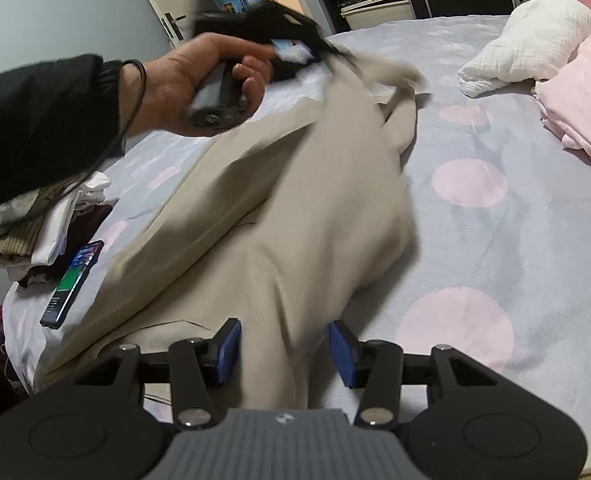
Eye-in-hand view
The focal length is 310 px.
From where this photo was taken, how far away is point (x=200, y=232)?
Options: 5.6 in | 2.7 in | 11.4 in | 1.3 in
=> 11.4 in
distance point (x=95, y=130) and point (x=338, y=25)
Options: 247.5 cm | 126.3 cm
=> 247.5 cm
